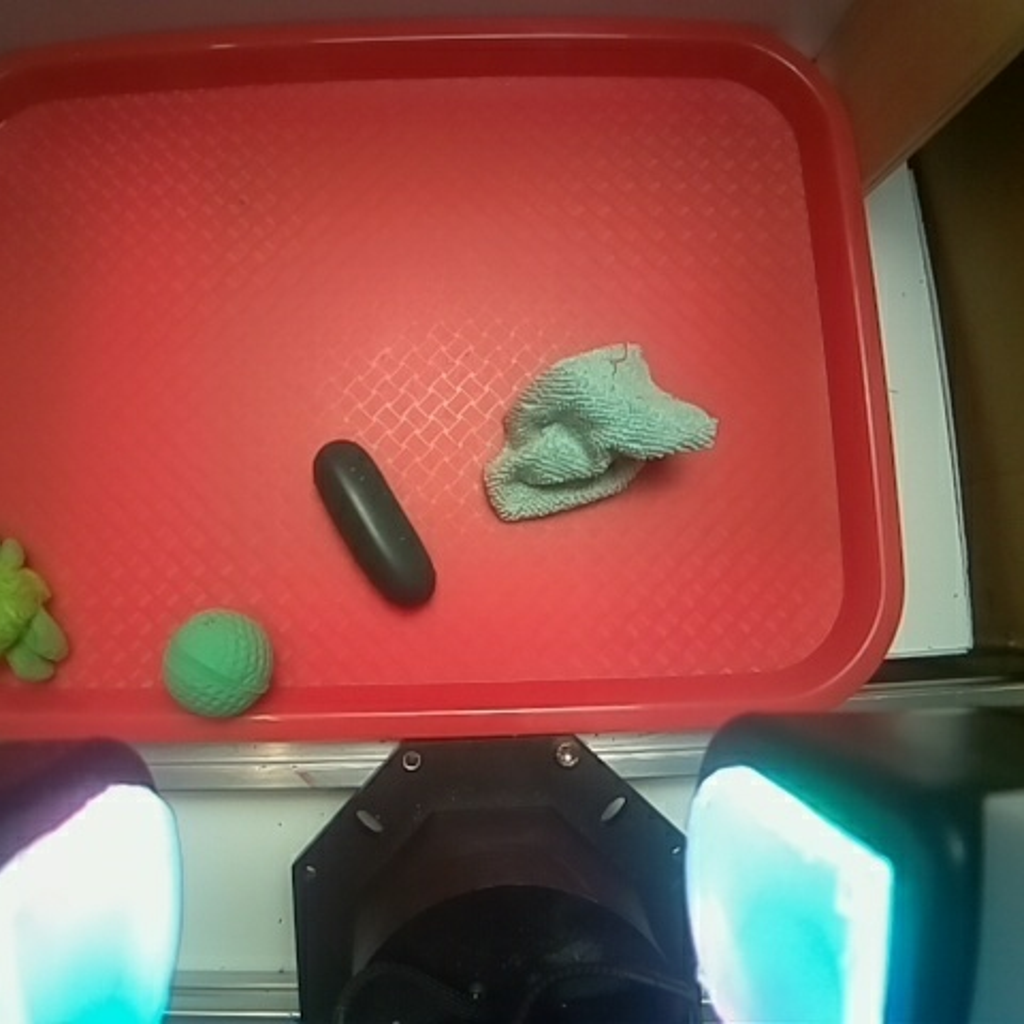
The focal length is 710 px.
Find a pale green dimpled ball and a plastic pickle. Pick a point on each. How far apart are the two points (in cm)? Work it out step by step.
Pale green dimpled ball: at (216, 660), depth ≈ 25.1 cm
Plastic pickle: at (372, 523), depth ≈ 26.4 cm
Difference across the image ≈ 7.4 cm
Depth difference = 26.4 - 25.1 = 1.3 cm
Straight-line distance = sqrt(difference across the image^2 + depth difference^2) = sqrt(7.4^2 + 1.3^2) = 7.5 cm
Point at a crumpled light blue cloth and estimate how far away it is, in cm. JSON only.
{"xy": [589, 434], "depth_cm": 25.0}
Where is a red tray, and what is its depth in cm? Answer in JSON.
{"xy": [404, 126], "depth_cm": 29.4}
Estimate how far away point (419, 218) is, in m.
0.290
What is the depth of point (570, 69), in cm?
29.3
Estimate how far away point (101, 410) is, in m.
0.285
